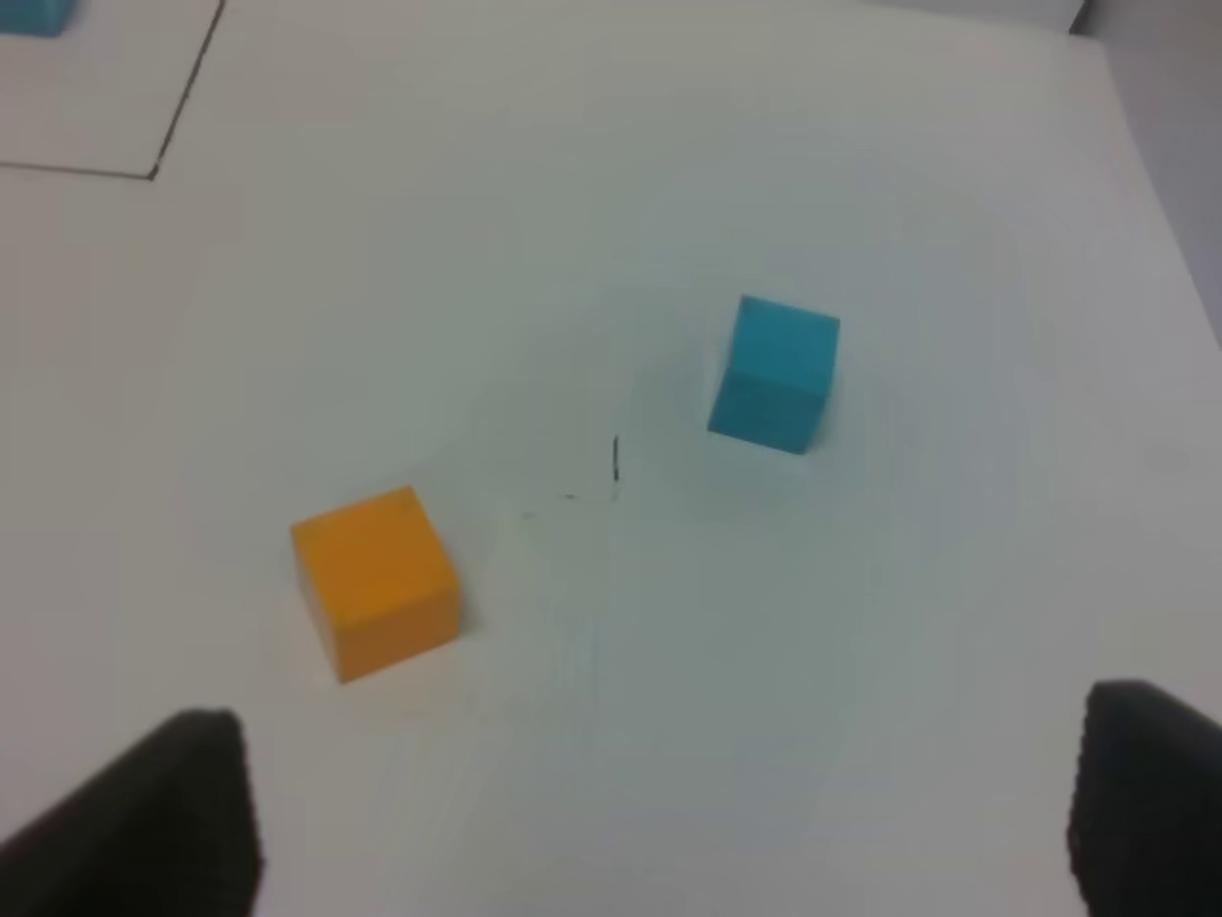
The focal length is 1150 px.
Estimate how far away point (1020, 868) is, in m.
0.363
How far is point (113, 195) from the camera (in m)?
0.514
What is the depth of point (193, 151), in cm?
53.9
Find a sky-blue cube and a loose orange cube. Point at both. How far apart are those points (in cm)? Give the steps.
Sky-blue cube: pixel (774, 373), depth ≈ 43.4 cm
Loose orange cube: pixel (377, 579), depth ≈ 35.7 cm
Offset in the image plane ≈ 15.2 cm
Depth offset = 43.4 − 35.7 = 7.7 cm
Total distance = √(offset in the image plane² + depth offset²) = √(15.2² + 7.7²) = 17.0 cm
